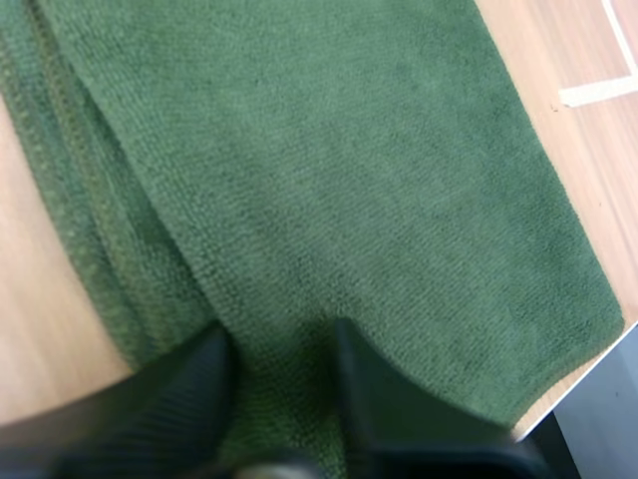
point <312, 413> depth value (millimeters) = 120
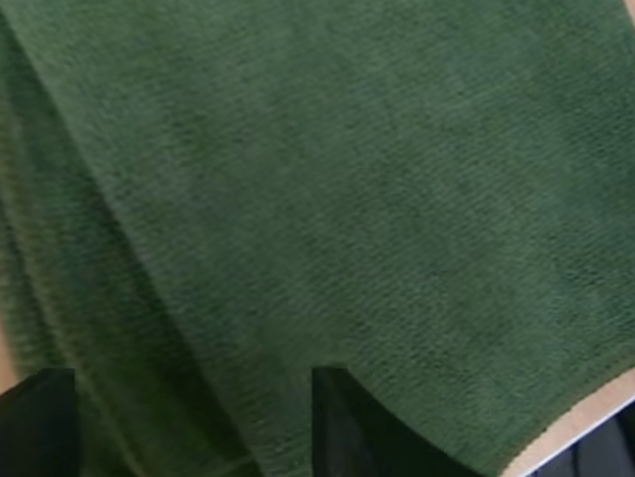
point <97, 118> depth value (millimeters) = 151
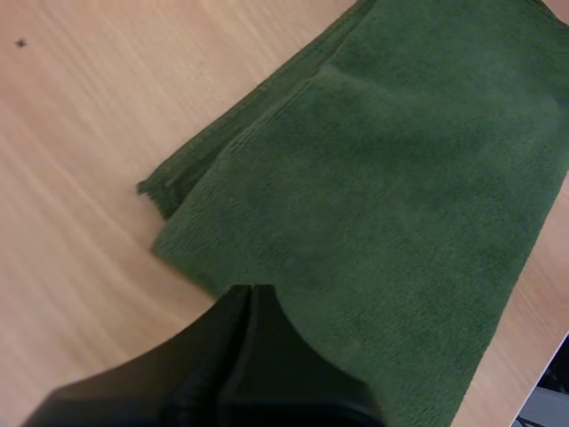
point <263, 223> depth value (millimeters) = 180
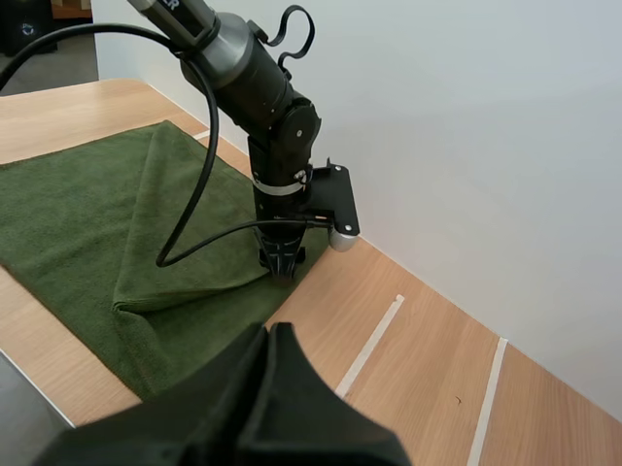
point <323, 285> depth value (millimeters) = 531
